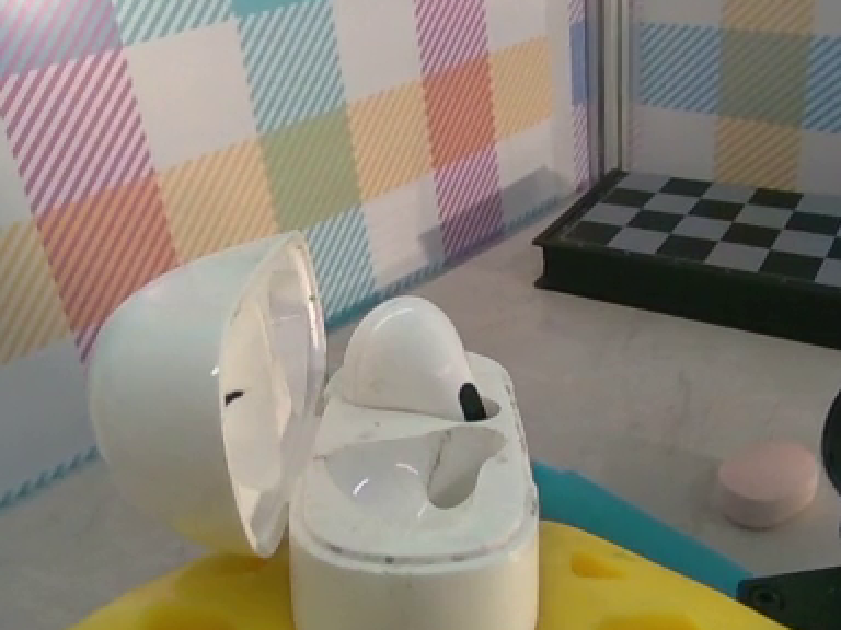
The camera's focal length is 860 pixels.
Query: Nudging the pink oval case near <765, 484> so it sits further from the image's vertical centre line means moving it which way, left or right?
Result: Right
Query: A person stands in front of the camera, facing it. Which of their hands, right or left, is nearer to the pink oval case near <765, 484>?
Result: Left
